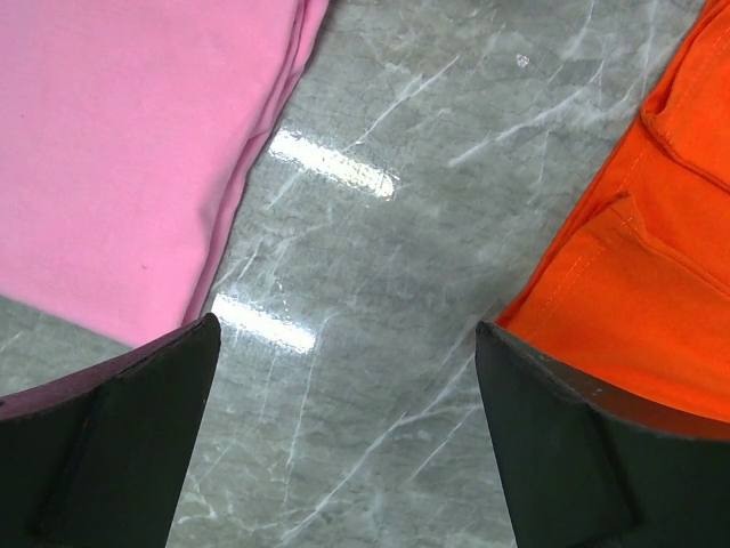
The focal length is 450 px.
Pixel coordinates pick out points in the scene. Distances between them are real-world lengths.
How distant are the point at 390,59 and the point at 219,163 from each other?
0.347ft

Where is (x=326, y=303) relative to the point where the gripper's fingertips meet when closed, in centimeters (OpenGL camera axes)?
(-1.5, 0.3, -10.5)

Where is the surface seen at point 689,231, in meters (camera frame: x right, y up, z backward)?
(0.179, 0.025, -0.242)

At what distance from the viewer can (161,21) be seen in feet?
0.705

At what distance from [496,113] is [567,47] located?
0.164 feet

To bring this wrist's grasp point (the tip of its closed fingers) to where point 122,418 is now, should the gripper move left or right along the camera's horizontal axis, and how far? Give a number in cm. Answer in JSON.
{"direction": "left", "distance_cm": 4.4}

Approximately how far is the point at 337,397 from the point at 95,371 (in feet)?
0.579

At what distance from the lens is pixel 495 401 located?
0.126m

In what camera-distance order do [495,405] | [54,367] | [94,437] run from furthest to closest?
1. [54,367]
2. [495,405]
3. [94,437]

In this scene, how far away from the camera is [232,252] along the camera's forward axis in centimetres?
25.2

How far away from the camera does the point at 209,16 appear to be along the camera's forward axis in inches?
8.44

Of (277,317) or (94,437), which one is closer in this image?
(94,437)

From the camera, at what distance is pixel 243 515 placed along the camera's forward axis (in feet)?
0.890

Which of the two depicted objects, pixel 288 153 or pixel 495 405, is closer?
pixel 495 405

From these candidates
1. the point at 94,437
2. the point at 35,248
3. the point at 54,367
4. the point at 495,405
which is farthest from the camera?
the point at 54,367

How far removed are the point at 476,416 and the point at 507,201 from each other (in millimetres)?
124

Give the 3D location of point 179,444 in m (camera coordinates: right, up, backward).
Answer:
(-0.050, -0.045, -0.119)

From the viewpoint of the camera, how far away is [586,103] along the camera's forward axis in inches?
9.35

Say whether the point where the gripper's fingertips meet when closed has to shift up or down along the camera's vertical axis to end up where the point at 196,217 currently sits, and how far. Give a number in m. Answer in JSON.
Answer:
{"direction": "up", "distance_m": 0.047}

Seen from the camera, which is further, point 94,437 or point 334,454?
point 334,454

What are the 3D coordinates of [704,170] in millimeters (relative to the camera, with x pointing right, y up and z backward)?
(181, 57, -235)

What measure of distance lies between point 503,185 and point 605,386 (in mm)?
171

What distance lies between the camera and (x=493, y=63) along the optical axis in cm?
23.6

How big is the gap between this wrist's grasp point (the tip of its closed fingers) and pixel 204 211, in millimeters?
117

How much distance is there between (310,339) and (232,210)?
0.276ft

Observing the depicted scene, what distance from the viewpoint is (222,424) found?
264 mm

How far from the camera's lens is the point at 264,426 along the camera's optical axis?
0.264m
